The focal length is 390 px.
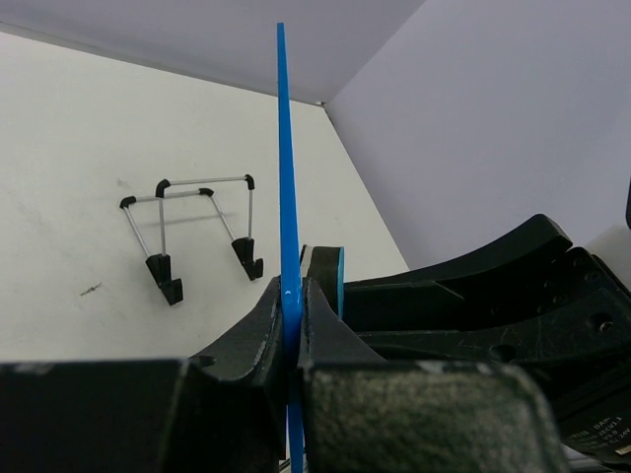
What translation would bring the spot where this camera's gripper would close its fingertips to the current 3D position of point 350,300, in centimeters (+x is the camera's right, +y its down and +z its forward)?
(2.3, 1.2, 4.4)

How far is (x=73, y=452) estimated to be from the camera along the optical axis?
0.03 metres

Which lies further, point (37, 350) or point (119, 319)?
point (119, 319)

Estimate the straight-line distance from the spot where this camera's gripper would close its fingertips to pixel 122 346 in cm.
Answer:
39.0

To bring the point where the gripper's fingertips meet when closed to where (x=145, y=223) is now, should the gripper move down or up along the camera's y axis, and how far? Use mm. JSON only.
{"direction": "up", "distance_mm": 42}

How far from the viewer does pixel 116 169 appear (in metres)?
0.56

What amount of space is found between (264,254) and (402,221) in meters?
0.47

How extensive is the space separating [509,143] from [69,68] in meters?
0.84

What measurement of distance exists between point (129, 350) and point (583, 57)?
916 mm

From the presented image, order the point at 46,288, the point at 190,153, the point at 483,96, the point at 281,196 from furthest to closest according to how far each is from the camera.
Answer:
the point at 483,96 → the point at 190,153 → the point at 46,288 → the point at 281,196

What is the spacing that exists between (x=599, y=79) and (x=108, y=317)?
91.0 centimetres

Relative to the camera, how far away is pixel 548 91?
2.533 ft

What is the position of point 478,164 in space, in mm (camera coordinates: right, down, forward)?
(375, -174, 876)

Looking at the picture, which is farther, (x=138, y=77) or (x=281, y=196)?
(x=138, y=77)

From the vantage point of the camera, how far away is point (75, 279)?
0.46m

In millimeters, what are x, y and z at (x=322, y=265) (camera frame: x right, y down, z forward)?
(4, 11, 174)

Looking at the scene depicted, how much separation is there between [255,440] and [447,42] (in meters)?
1.02

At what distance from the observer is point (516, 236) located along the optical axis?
0.608 ft

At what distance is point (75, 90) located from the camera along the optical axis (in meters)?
0.58

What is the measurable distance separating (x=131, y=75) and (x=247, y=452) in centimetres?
75.4

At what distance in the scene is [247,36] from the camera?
0.79m

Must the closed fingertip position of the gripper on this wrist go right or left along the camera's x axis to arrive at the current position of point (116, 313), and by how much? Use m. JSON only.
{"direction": "left", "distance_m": 0.233}

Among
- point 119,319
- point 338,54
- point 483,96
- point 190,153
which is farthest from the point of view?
point 338,54

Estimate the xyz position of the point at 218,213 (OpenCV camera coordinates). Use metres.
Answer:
(-0.159, -0.046, 0.648)

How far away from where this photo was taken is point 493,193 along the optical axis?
2.822 ft

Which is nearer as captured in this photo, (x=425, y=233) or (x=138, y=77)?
(x=138, y=77)

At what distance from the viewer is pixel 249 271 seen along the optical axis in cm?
62.3
